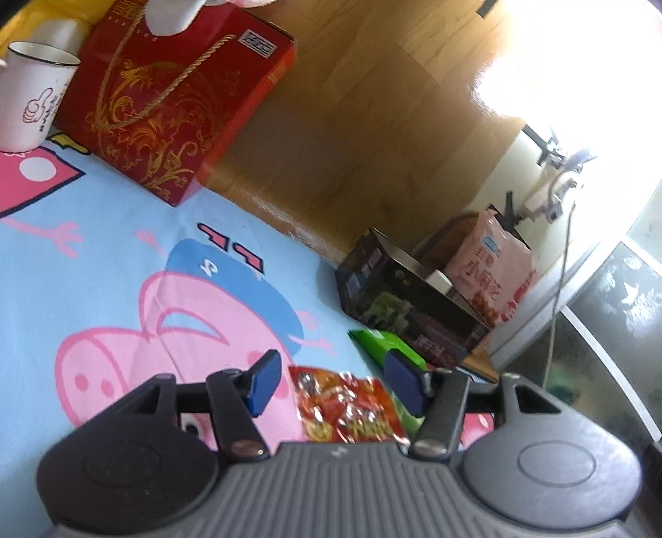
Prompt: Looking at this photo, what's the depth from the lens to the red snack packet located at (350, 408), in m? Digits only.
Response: 0.205

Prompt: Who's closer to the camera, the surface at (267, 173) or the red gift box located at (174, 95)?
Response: red gift box located at (174, 95)

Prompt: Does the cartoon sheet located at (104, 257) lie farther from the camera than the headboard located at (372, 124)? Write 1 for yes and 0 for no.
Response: 0

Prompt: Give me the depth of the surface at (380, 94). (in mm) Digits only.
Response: 352

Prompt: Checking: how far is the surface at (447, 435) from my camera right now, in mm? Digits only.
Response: 62

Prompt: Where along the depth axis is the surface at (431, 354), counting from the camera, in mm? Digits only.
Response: 390

